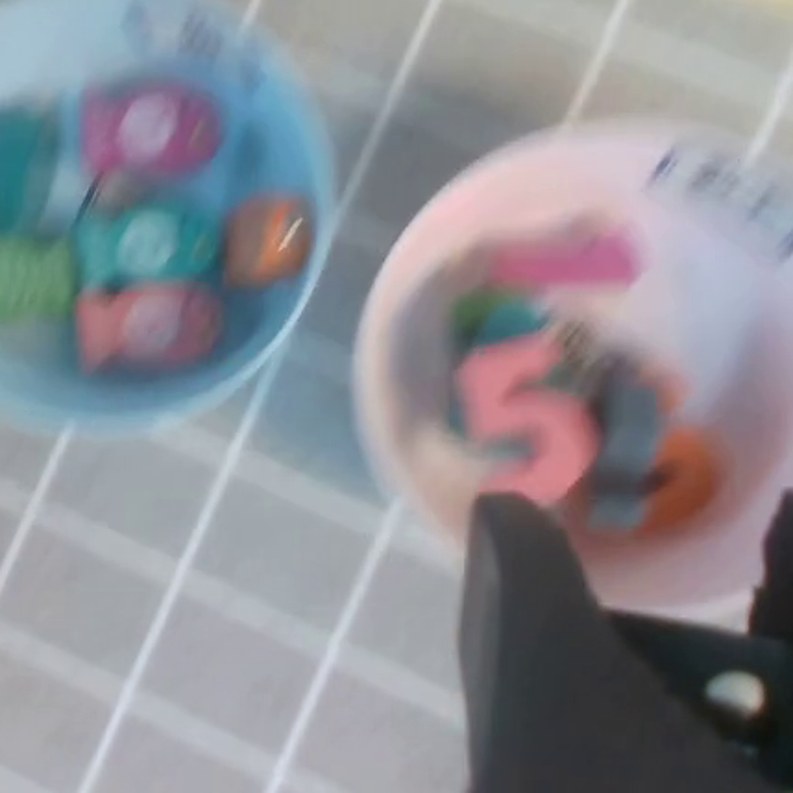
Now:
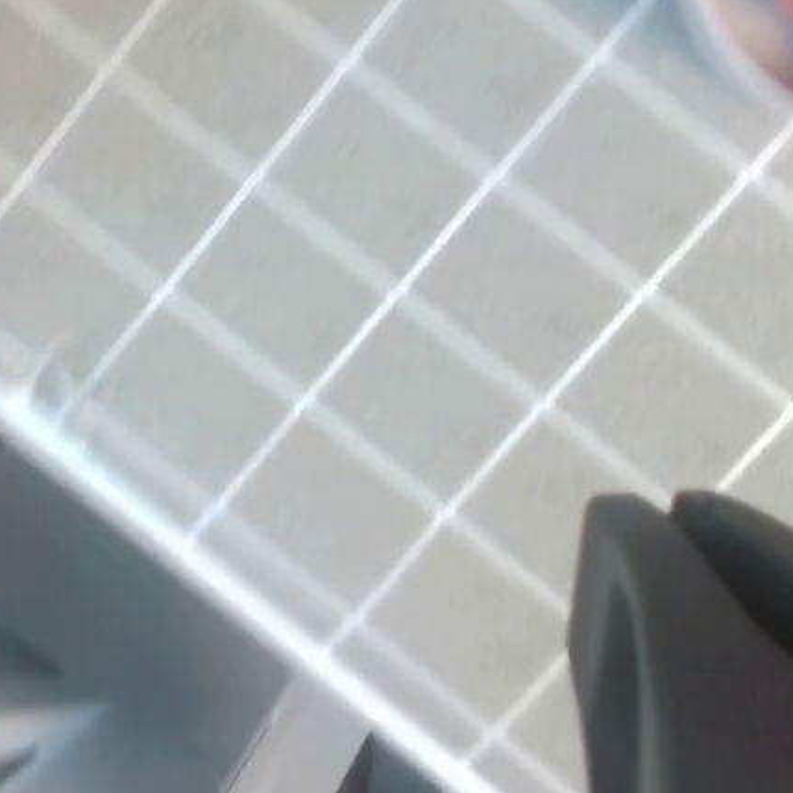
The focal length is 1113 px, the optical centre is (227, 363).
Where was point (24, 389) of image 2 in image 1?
out of view
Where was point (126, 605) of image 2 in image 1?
out of view
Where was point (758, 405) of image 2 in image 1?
out of view
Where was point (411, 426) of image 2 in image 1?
out of view
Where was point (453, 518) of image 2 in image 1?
out of view
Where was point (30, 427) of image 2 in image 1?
out of view
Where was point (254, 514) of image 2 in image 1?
out of view
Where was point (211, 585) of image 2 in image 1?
out of view
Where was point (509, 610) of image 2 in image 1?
out of view
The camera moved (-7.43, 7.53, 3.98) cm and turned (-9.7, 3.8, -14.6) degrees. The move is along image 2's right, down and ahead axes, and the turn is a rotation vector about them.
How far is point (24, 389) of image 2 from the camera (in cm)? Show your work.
In image 1: out of view, so can't triangulate
Estimated depth ~ 30.6 cm
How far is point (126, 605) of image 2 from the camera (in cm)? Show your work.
In image 1: out of view, so can't triangulate
Estimated depth ~ 33.4 cm
